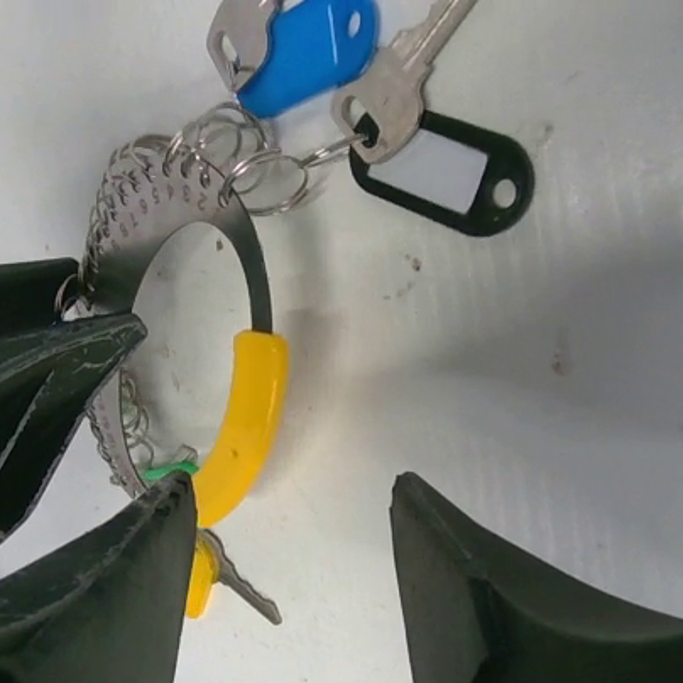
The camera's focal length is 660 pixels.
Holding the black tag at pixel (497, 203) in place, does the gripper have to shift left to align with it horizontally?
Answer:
no
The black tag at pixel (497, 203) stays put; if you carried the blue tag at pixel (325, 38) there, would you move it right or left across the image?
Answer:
right
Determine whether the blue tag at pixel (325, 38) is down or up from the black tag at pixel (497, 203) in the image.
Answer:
up
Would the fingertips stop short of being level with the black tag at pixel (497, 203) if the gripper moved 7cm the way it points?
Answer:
no
